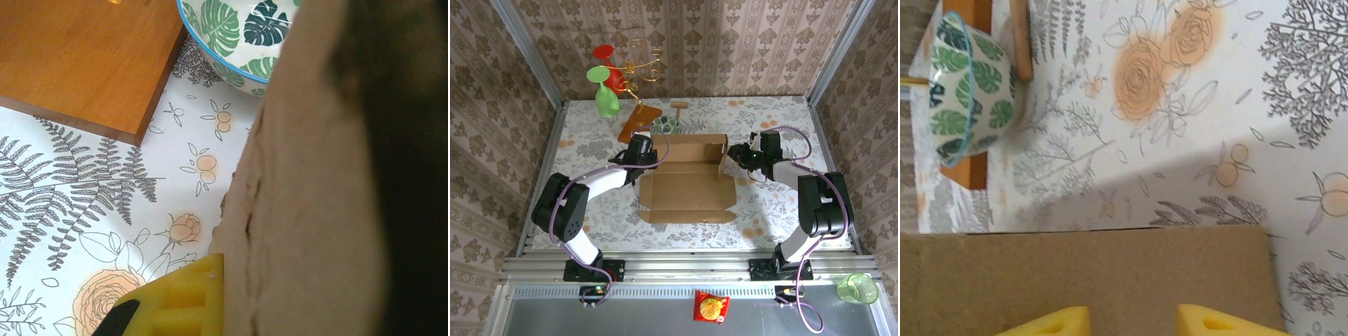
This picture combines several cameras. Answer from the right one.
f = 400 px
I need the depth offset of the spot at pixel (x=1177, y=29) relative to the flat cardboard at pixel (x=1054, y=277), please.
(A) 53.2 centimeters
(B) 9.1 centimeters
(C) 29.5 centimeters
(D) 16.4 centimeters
(B) 9.1 centimeters
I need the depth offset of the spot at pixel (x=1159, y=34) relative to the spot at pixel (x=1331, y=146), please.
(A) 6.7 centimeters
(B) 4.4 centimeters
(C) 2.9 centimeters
(A) 6.7 centimeters
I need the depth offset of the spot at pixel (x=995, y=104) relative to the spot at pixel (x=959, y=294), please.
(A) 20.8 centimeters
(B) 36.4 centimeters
(A) 20.8 centimeters
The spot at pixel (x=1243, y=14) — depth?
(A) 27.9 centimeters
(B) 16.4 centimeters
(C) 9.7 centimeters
(B) 16.4 centimeters
